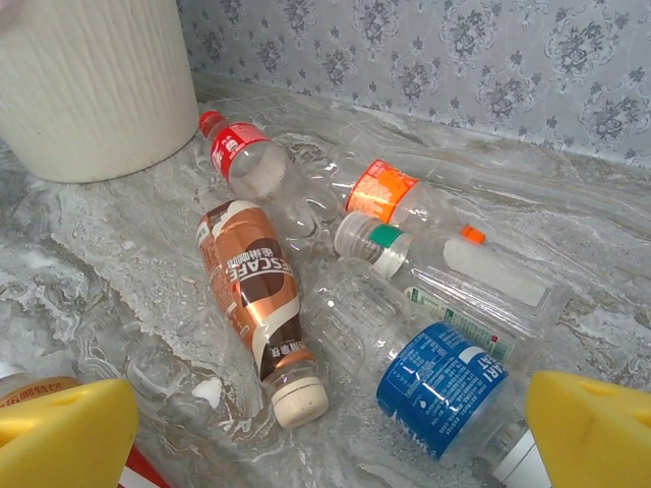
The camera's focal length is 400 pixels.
Considering only the image's vertical axis, the way the blue-labelled bottle at column 440, row 384 lies from the red-labelled bottle at column 239, row 142 is down.
The blue-labelled bottle at column 440, row 384 is placed, relative to the red-labelled bottle at column 239, row 142, to the right in this shot.
The blue-labelled bottle at column 440, row 384 is the target; the vertical direction the orange-labelled bottle at column 392, row 191 needs to travel in the image is down.
With the orange-labelled bottle at column 392, row 191 as reference, camera depth of the blue-labelled bottle at column 440, row 384: closer.
In distance from the camera, the blue-labelled bottle at column 440, row 384 compared with the red-labelled bottle at column 239, row 142 is closer.
